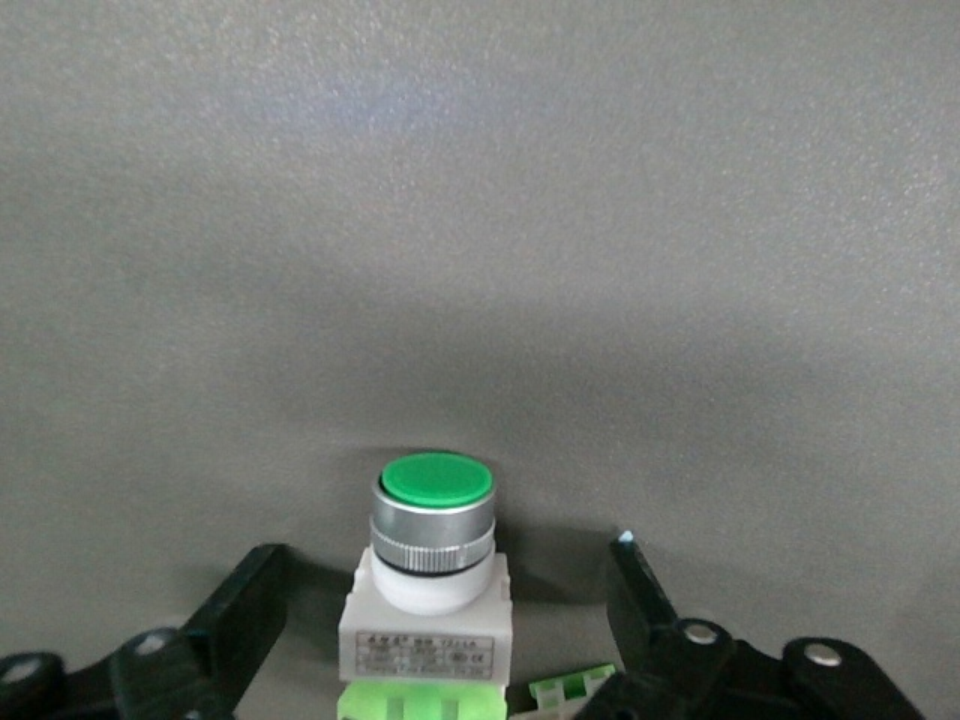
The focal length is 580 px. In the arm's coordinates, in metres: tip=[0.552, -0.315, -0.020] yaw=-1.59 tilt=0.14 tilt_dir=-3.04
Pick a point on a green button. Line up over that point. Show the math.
Green button: at (428, 479)
Where the gripper would land: (448, 586)
Offset right in the image ≈ -0.002 m
Offset up in the image ≈ 0.046 m
Image right, in the arm's axes = (cos(yaw), sin(yaw)) = (cos(-1.59), sin(-1.59)) = (-0.019, -1.000)
Image up, in the arm's axes = (-sin(yaw), cos(yaw)) = (1.000, -0.019)
Move = offset right × image right + offset up × image up = -0.002 × (-0.019, -1.000) + 0.046 × (1.000, -0.019) = (0.046, 0.001) m
New position = tip + move = (0.552, -0.315) + (0.046, 0.001) = (0.598, -0.314) m
Distance to move = √(0.046² + 0.001²) = 0.046 m
Lined up already (within 0.02 m)? 0.046 ≥ 0.02, so no
